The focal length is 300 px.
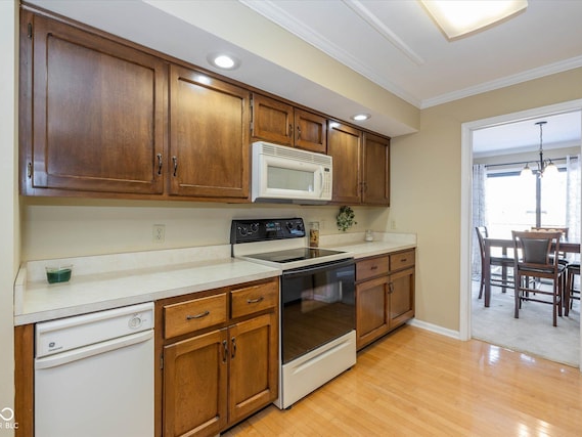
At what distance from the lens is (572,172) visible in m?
4.69

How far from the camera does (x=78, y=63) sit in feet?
4.60

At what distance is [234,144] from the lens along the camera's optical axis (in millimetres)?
1960

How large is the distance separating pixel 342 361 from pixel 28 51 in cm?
252

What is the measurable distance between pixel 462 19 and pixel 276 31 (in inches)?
43.9

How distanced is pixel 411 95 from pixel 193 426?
316 centimetres

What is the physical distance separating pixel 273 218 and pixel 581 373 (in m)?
2.69

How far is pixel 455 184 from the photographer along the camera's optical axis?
2.91 m

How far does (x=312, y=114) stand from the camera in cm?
246

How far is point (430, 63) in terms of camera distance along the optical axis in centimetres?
233

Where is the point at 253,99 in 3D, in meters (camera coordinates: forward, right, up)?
(2.04, -0.26, 0.81)

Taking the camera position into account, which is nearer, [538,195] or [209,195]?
[209,195]

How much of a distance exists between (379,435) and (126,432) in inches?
51.0

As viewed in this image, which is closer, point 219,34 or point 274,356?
point 219,34

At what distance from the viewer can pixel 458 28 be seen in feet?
5.98

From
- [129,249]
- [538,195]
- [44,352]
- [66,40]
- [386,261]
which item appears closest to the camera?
[44,352]

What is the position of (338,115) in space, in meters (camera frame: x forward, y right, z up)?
(2.60, 0.42, 0.91)

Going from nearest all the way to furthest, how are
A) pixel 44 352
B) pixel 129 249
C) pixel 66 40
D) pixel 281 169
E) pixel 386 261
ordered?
pixel 44 352 < pixel 66 40 < pixel 129 249 < pixel 281 169 < pixel 386 261

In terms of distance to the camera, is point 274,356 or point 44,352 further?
point 274,356

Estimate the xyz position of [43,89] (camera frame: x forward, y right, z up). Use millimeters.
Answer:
(1311, -1070, 558)

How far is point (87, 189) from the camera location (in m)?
1.44

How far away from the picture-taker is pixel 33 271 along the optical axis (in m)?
1.51

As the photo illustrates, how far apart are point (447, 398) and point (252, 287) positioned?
5.02 feet
